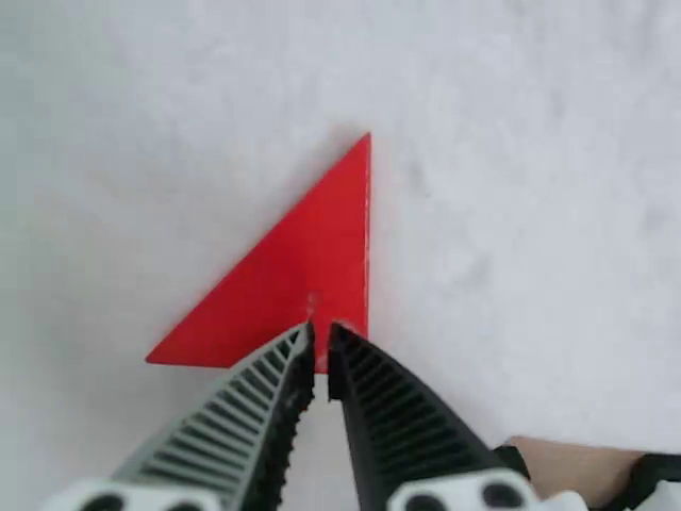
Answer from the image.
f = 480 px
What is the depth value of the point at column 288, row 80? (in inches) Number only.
4.8
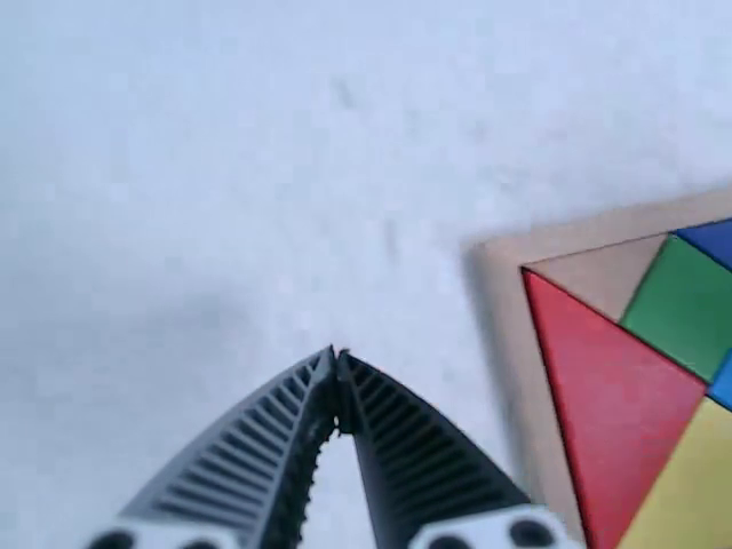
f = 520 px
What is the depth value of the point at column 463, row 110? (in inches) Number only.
6.7
